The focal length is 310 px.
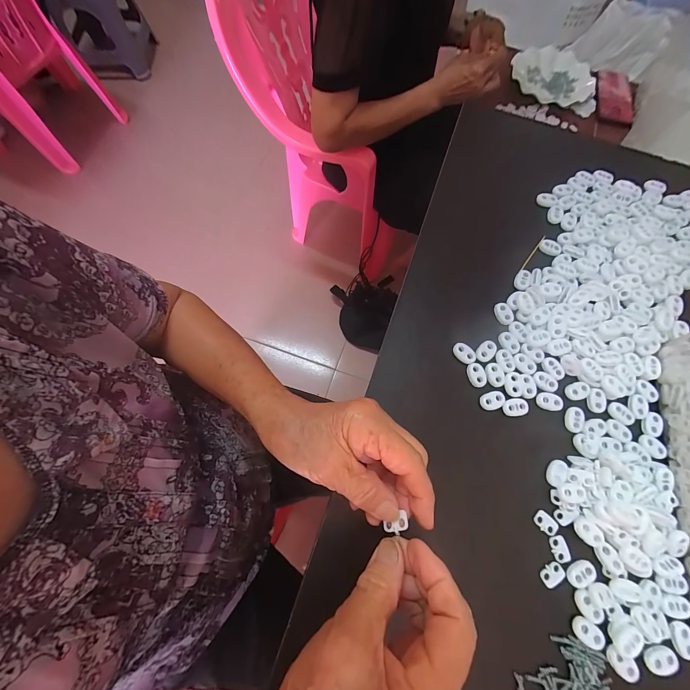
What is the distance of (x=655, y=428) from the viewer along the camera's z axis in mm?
274

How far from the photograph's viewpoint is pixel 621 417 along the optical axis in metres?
0.277

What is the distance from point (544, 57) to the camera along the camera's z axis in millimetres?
728

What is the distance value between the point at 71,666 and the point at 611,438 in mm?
411

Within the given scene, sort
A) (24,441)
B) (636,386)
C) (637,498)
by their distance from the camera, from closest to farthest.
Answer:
(24,441), (637,498), (636,386)

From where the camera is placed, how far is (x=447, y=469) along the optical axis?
0.954 ft

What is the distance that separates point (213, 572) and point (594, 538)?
0.331 metres

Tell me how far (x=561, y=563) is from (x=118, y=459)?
13.63 inches

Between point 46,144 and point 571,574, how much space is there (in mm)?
1985

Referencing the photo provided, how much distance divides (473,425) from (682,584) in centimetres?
18.7

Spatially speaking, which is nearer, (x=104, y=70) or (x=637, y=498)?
(x=637, y=498)

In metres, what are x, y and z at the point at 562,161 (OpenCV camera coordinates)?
(0.354, -0.299, 0.500)

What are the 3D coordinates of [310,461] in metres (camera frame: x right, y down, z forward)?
(-0.022, 0.073, 0.193)

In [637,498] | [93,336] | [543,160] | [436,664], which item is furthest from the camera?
[543,160]

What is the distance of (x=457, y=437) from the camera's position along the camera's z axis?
289 millimetres

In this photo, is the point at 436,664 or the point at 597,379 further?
the point at 597,379

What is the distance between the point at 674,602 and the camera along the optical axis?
0.772 feet

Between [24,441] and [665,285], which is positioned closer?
[24,441]

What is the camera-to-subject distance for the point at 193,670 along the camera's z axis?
1.243 ft

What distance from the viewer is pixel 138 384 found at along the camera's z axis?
0.824 feet

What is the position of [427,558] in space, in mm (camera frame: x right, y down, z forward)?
(48, 124, 179)

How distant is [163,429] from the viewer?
0.822 feet

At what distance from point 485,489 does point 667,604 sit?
5.70 inches
